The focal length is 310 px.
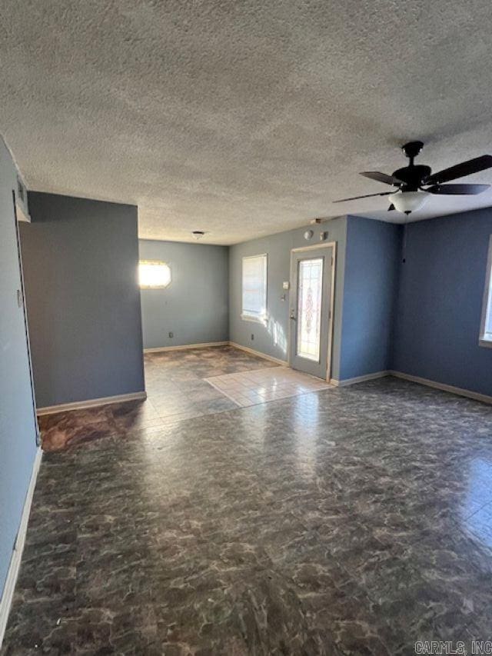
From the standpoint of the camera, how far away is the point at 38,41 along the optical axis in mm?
1259

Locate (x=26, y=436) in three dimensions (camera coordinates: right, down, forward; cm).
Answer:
(-159, 78, 225)

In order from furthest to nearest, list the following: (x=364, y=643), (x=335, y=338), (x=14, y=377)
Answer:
(x=335, y=338) > (x=14, y=377) > (x=364, y=643)

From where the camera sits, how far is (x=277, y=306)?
600 cm

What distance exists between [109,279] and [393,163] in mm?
3185

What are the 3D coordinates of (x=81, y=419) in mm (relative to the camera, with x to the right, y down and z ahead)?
(-1820, 1015, 3449)

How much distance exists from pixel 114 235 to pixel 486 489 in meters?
4.32

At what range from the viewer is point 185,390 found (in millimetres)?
4508

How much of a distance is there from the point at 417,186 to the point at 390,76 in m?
0.97

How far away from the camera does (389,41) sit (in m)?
1.24

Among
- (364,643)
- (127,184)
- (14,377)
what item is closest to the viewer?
(364,643)

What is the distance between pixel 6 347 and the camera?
1.82 m

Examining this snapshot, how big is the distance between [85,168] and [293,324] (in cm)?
388

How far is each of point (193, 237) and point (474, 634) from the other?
6.17 m

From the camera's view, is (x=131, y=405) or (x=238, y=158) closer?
(x=238, y=158)

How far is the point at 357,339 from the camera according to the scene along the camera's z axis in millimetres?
4762

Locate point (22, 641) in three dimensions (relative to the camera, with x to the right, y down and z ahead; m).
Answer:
(-0.93, 1.31, 1.29)

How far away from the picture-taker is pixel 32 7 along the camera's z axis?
1.09m

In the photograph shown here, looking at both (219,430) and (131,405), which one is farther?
(131,405)

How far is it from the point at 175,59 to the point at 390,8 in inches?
33.8

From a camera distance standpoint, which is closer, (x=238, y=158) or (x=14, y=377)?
(x=14, y=377)

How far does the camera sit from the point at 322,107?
1707mm

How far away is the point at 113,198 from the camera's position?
354 centimetres
